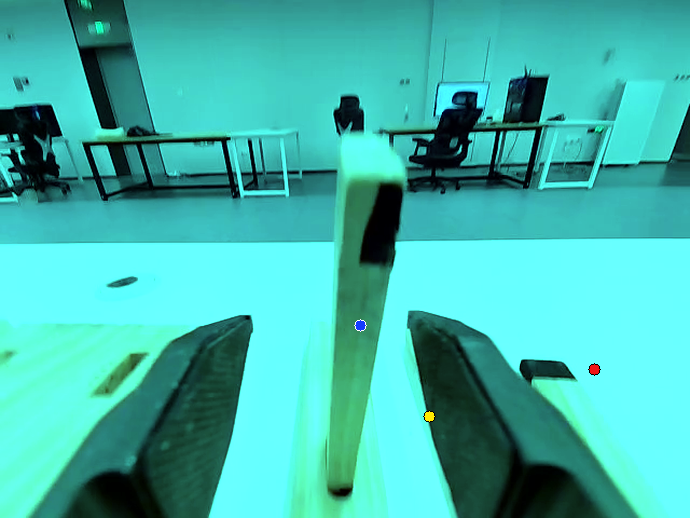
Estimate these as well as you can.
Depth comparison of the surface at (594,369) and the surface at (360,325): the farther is the surface at (594,369).
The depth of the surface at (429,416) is 8.6 centimeters.
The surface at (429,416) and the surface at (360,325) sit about 3.2 centimeters from each other.
